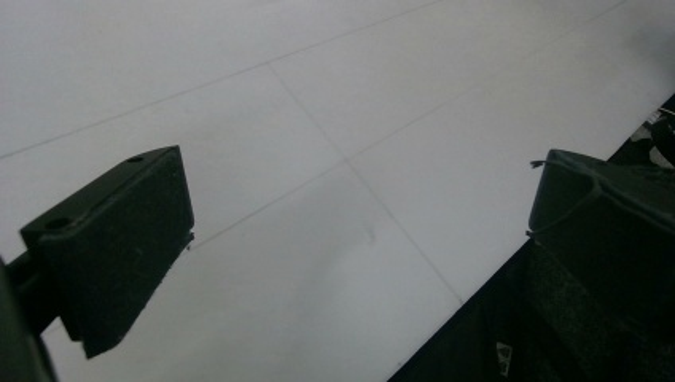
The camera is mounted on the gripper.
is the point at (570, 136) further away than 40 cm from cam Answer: nope
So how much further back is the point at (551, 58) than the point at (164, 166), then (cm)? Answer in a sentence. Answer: From the camera, the point at (551, 58) is more distant than the point at (164, 166) by 23.8 cm.
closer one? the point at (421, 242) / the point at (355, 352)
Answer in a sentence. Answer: Checking the point at (421, 242) against the point at (355, 352), the one with less depth is the point at (355, 352).
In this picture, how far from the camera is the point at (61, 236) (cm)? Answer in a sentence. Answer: The point at (61, 236) lies at roughly 5.3 cm from the camera.
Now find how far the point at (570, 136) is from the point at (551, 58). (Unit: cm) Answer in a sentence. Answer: From the point at (551, 58) to the point at (570, 136) it is 9.0 cm.
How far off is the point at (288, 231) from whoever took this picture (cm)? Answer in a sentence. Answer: The z-distance from the camera to the point at (288, 231) is 18.7 cm.
